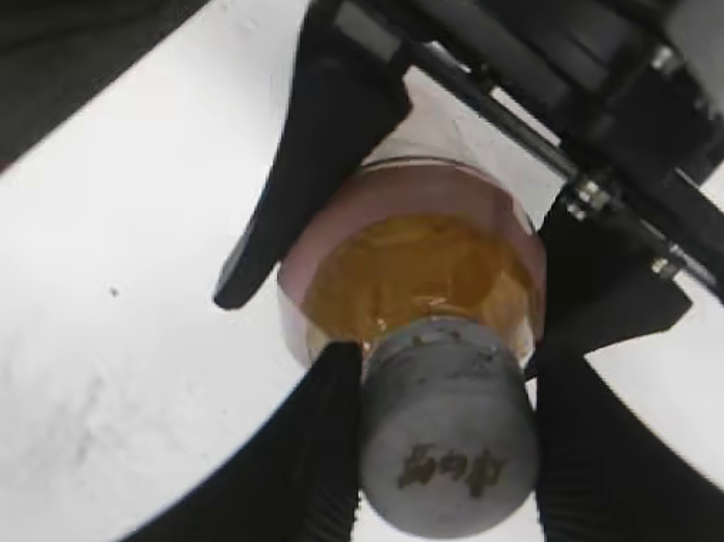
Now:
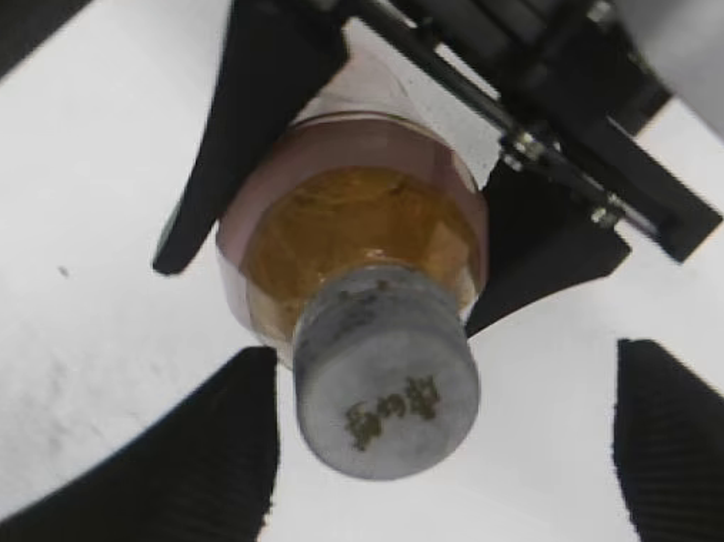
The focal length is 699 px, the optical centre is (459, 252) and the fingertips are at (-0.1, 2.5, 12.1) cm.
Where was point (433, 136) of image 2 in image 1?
[494, 181]
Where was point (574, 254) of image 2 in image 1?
[635, 304]
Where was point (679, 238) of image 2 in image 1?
out of view
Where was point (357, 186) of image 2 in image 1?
[420, 231]
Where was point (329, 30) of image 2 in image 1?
[389, 80]
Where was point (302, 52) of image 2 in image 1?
[364, 101]
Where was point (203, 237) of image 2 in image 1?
[266, 274]
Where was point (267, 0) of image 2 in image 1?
[328, 55]
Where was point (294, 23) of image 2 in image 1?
[355, 75]
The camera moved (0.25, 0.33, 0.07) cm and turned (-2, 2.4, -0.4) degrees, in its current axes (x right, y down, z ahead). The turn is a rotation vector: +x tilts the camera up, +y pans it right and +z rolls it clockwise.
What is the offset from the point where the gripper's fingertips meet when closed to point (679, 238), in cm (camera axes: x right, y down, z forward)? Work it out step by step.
In image 1: out of view, so can't triangulate
Estimated depth ≈ 18.8 cm
Right of the camera = (x - centre x) · depth / focal length = (679 - 459) · 18.8 / 699 = 5.9 cm
Down from the camera = (y - centre y) · depth / focal length = (238 - 252) · 18.8 / 699 = -0.4 cm
Offset = (right, down, depth) - fingertips = (5.9, -0.4, 18.8) - (-0.1, 2.5, 12.1) = (6.0, -2.9, 6.7) cm
Between the fingers? no
